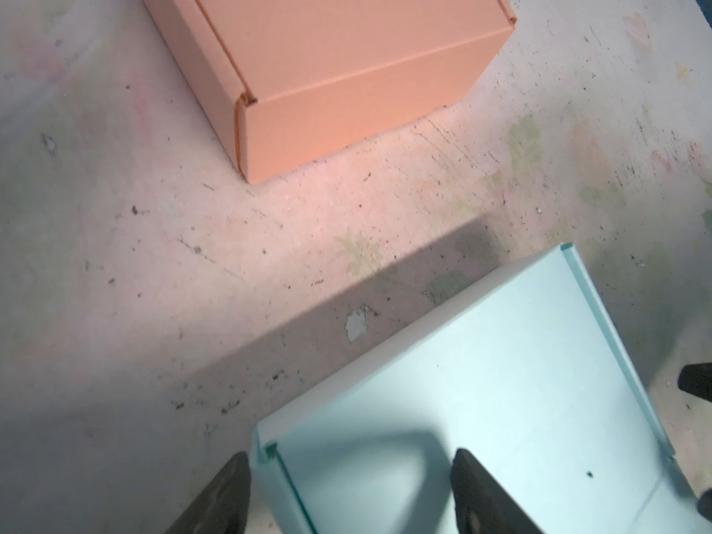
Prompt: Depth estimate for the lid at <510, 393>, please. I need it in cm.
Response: 11.0 centimeters.

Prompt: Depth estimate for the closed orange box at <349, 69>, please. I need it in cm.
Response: 11.7 centimeters.

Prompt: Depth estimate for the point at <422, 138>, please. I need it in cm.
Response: 18.1 centimeters.

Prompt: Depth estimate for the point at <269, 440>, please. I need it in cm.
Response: 8.1 centimeters.

